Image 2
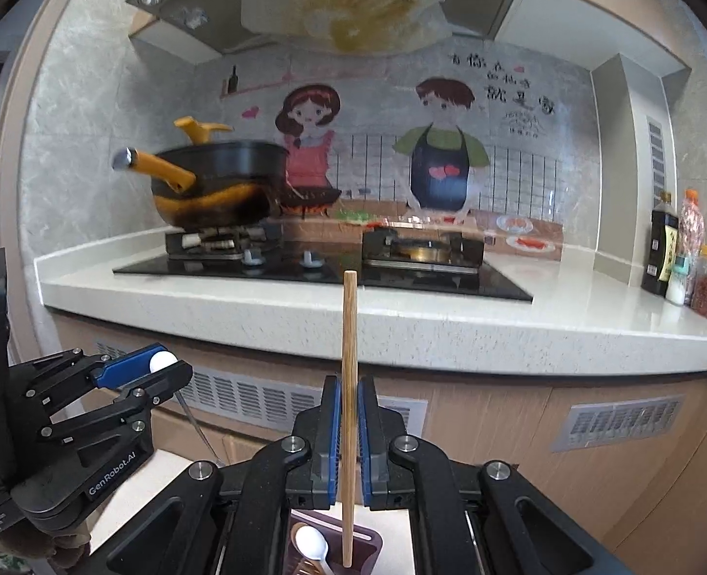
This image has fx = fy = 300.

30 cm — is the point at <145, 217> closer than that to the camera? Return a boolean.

False

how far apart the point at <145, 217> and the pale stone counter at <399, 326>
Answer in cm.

85.7 cm

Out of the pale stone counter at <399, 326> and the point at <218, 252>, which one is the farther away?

The point at <218, 252>

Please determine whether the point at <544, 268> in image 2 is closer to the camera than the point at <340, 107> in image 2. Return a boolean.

True

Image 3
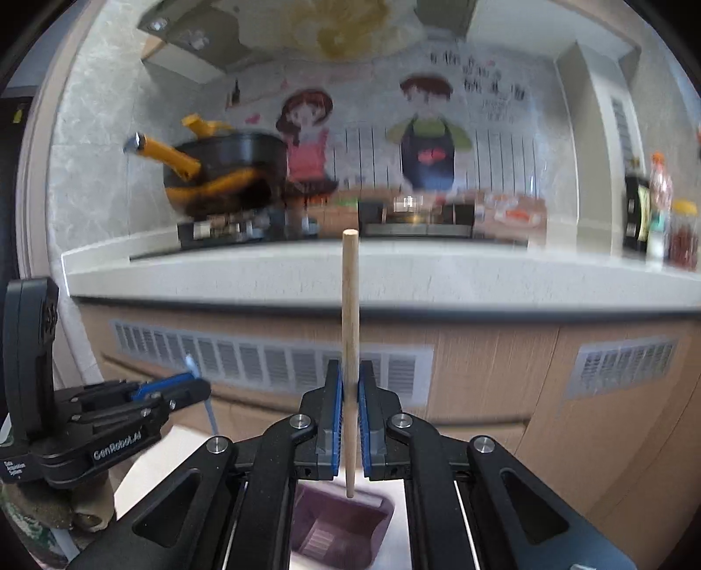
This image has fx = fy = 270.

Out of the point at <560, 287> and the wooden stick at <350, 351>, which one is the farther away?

The point at <560, 287>

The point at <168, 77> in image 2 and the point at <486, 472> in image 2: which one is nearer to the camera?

The point at <486, 472> in image 2

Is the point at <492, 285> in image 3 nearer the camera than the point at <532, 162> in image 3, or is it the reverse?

The point at <492, 285> in image 3

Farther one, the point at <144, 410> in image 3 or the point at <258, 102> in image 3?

The point at <258, 102> in image 3

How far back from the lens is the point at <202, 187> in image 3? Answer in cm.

44.5 cm

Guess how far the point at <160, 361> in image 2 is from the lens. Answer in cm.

16.4 cm

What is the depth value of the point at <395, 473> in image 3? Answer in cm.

6.7 cm

